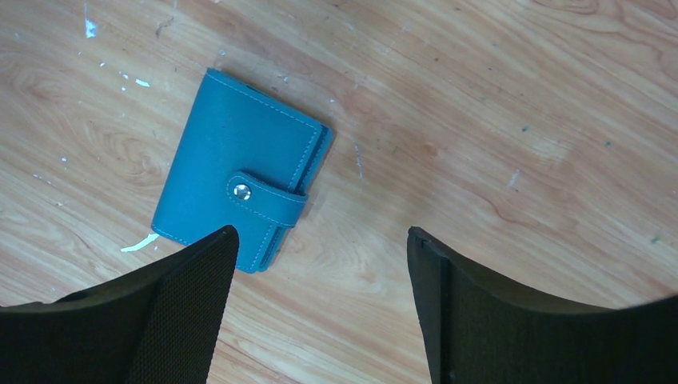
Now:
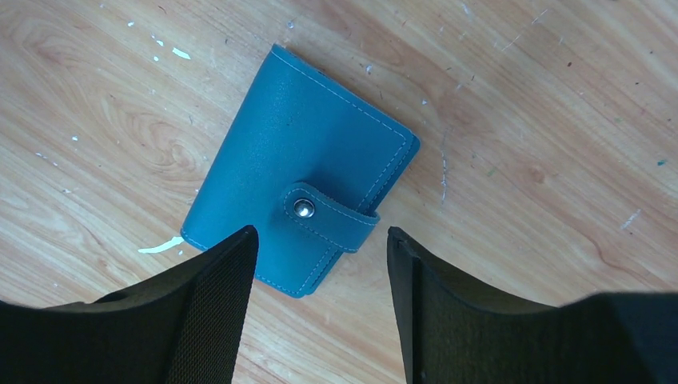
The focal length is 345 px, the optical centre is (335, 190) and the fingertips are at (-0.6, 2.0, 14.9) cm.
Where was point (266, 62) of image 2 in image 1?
[203, 82]
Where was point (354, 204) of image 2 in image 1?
[284, 186]
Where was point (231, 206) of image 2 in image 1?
[187, 198]
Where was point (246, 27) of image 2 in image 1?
[190, 58]
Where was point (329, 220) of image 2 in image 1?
[265, 200]
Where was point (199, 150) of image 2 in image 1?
[163, 158]
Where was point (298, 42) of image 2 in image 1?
[229, 64]
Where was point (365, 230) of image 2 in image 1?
[298, 207]
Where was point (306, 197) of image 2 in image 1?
[243, 183]
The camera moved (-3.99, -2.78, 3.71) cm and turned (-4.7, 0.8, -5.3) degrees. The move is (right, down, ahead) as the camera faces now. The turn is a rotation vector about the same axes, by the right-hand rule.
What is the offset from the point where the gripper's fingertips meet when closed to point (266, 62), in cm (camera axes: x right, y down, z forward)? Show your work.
In image 1: (203, 82)
Lens distortion: small
With the camera's turn undone = (203, 82) rotated by (4.7, -0.8, 5.3) degrees = (205, 37)
Parallax in x = 205 − 266 = -61 px
Pixels from centre = 205 − 335 = -130 px
Depth = (focal length × move right − pixels from centre × move ahead) / parallax = (345 × (-3.99) − (-130) × 3.71) / (-61) = (-1376.55 − (-482.3)) / (-61) = -894.25 / (-61) = 14.7 cm
Right of the camera = (x − centre x) × depth / focal length = (266 − 335) × 14.7 / 345 = -2.9 cm
Down from the camera = (y − centre y) × depth / focal length = (62 − 190) × 14.7 / 345 = -5.5 cm
Offset = (right, down, depth) − fingertips = (-2.9, -5.5, 14.7) − (-0.6, 2.0, 14.9) = (-2.3, -7.5, -0.2) cm
Would the fingertips close on that exact spot? no
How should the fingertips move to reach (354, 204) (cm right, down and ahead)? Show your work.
In image 1: (284, 186)
Lens distortion: small
With the camera's turn undone = (284, 186) rotated by (4.7, -0.8, 5.3) degrees = (281, 153)
Parallax in x = 281 − 354 = -73 px
Pixels from centre = 281 − 335 = -54 px
Depth = (focal length × move right − pixels from centre × move ahead) / parallax = (345 × (-3.99) − (-54) × 3.71) / (-73) = (-1376.55 − (-200.34)) / (-73) = -1176.21 / (-73) = 16.1 cm
Right of the camera = (x − centre x) × depth / focal length = (354 − 335) × 16.1 / 345 = 0.9 cm
Down from the camera = (y − centre y) × depth / focal length = (204 − 190) × 16.1 / 345 = 0.7 cm
Offset = (right, down, depth) − fingertips = (0.9, 0.7, 16.1) − (-0.6, 2.0, 14.9) = (1.5, -1.3, 1.2) cm
Would the fingertips close on that exact spot? no
